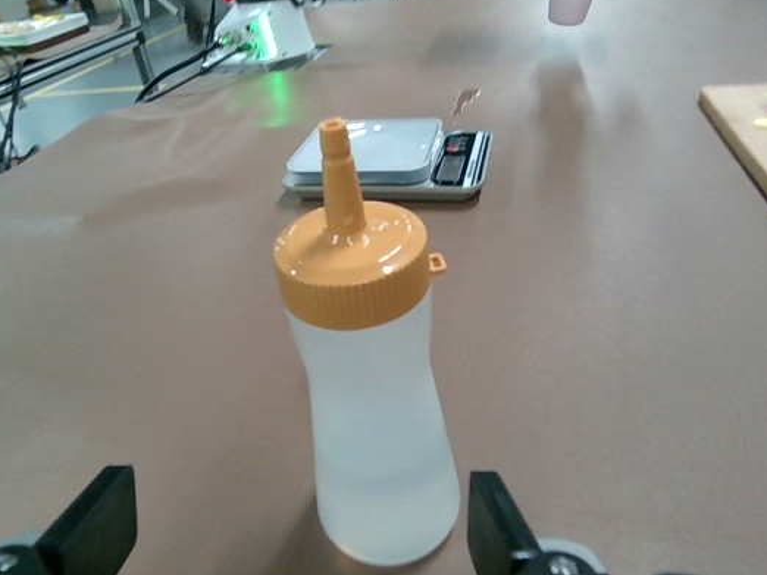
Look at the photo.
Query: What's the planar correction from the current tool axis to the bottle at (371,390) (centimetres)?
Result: Relative to where the gripper currently aims, the bottle at (371,390) lies 2.1 cm right and 1.4 cm up.
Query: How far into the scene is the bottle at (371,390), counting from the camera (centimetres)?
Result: In this image, the depth of the bottle at (371,390) is roughly 20.1 cm.
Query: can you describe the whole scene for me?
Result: a cloudy squeeze bottle with an orange-yellow cap stands on a table with a smooth brown covering, and the black fingers of a gripper show at the bottom. behind it there's a small digital scale with a little spill near it, plus part of a wooden board off to the right. further back there's a white device with a glowing green light and black cables, and a bit of floor with yellow lines.
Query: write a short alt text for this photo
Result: a translucent squeeze bottle with an orange-yellow nozzle cap stands on a brown-covered table between two black gripper fingers, with a small digital scale behind it.
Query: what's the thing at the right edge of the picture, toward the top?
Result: it's the corner of a light wooden board, with a bit of something yellow on it.
